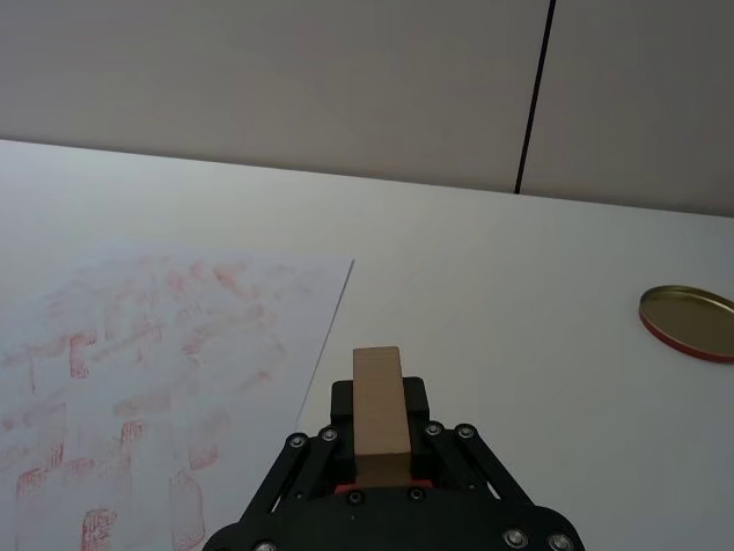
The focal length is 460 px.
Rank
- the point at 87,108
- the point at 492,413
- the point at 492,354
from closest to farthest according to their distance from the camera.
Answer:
the point at 492,413 < the point at 492,354 < the point at 87,108

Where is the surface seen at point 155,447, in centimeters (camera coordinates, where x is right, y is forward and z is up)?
(-10.4, 22.1, -8.4)

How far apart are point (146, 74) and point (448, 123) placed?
0.31 meters

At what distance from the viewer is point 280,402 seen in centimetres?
24.4

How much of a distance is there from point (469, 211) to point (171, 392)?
28.5cm

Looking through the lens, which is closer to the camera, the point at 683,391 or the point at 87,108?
the point at 683,391

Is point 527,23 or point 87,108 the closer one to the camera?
point 527,23

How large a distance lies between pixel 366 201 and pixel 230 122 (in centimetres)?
17.5

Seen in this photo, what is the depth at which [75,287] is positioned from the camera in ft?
1.06

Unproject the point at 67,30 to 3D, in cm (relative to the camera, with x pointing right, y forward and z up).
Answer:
(-30.4, 45.8, 24.9)

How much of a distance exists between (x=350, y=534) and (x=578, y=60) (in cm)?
39.3

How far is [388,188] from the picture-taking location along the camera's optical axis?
447mm

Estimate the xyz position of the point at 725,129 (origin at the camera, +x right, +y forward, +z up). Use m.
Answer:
(0.290, 0.367, 0.119)

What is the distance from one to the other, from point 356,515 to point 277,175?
1.341 feet

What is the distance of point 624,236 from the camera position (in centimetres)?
37.7

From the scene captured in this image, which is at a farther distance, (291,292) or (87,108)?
(87,108)

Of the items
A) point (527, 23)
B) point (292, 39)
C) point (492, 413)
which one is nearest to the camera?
point (492, 413)

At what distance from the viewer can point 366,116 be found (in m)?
0.43

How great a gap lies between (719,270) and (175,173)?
19.58 inches

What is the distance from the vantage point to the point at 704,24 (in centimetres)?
33.3

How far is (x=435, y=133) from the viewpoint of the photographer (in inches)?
16.86

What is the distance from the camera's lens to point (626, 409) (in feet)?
0.79

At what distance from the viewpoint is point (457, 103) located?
1.339ft
